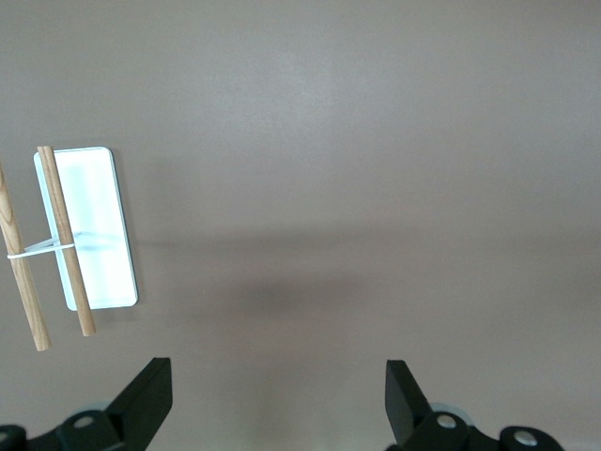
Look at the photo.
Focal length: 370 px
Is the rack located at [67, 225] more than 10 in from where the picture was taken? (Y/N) Y
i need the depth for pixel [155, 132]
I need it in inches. ~20.2 in
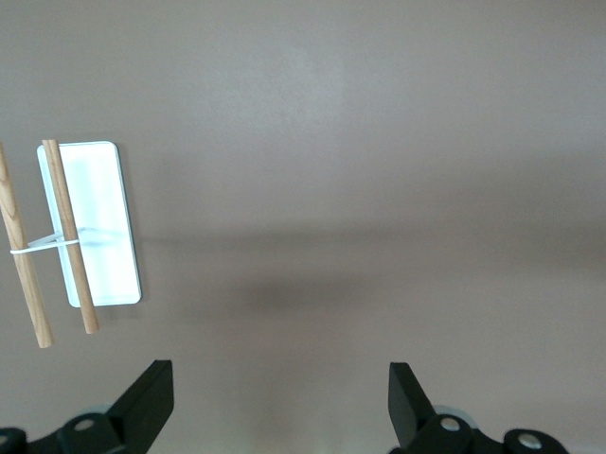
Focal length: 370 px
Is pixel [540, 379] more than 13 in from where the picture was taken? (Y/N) Y
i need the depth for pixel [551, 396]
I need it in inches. ~24.3 in
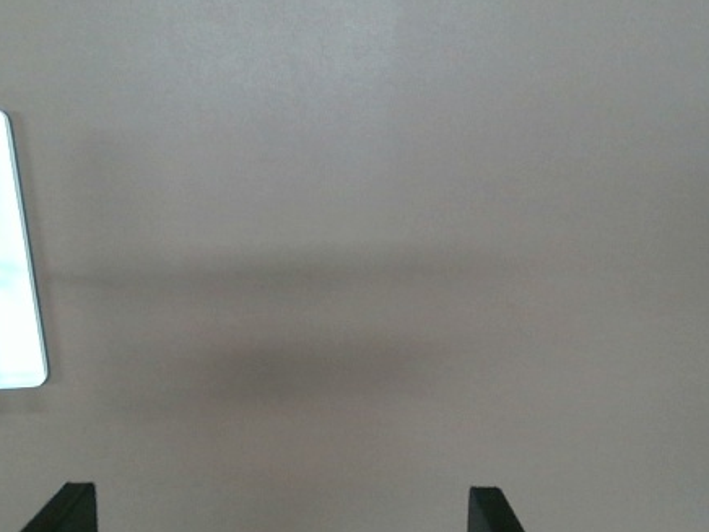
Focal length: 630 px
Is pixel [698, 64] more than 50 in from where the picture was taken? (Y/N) N
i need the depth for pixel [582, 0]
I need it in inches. ~20.1 in
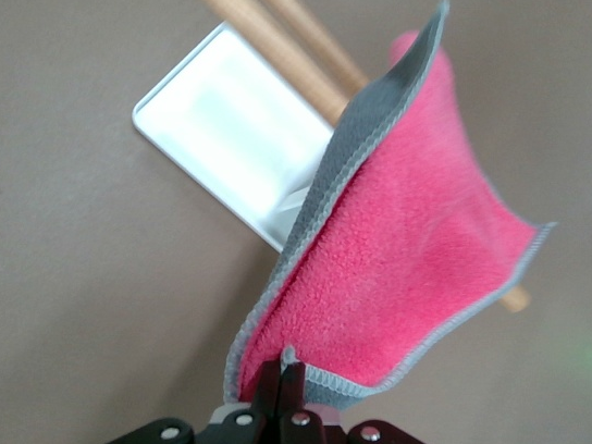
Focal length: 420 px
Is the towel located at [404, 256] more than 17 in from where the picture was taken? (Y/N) N
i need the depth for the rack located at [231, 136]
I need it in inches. ~12.0 in
